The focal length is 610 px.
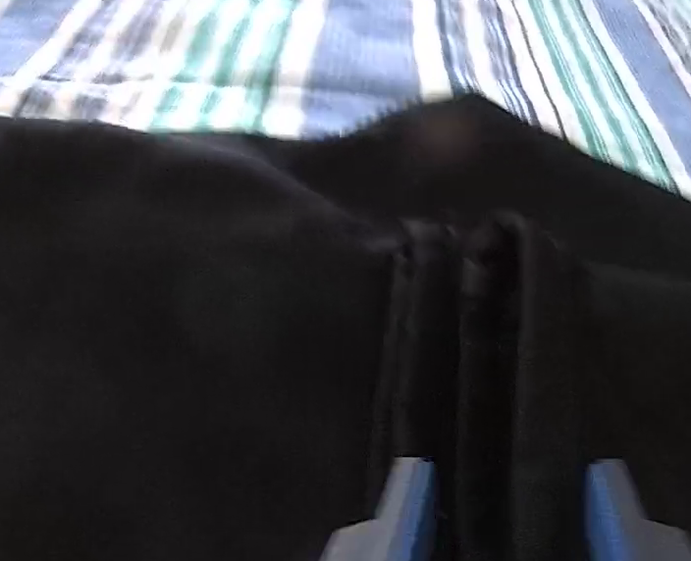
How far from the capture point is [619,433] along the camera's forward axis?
0.138m

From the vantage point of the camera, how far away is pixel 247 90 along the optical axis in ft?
0.864

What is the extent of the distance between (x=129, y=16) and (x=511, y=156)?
22.8 cm

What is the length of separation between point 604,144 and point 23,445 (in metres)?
0.281

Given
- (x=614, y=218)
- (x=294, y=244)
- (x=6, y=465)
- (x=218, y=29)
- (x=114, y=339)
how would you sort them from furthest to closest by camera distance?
(x=218, y=29)
(x=614, y=218)
(x=294, y=244)
(x=114, y=339)
(x=6, y=465)

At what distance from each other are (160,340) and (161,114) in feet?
0.462

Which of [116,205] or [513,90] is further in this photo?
[513,90]

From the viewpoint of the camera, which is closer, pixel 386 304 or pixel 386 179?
pixel 386 304

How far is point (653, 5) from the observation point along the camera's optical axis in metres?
0.461

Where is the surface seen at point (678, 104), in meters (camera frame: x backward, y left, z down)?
(-0.341, -0.210, -0.120)

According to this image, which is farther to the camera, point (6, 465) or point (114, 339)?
point (114, 339)

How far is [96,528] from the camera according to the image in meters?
0.117

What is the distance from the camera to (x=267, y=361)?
142 mm

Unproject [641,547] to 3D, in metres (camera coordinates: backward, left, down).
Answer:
(-0.074, -0.041, 0.039)

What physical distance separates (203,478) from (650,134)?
0.294 m

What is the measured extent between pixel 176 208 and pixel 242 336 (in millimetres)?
42

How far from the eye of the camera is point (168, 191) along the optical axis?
0.163 m

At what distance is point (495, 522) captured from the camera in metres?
0.119

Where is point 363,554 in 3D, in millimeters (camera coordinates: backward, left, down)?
(-83, -1, 40)

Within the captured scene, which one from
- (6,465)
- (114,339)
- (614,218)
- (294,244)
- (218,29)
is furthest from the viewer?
(218,29)

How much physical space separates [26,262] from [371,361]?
0.096m

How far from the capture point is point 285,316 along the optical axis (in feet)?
0.490

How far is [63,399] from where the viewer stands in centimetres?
12.9
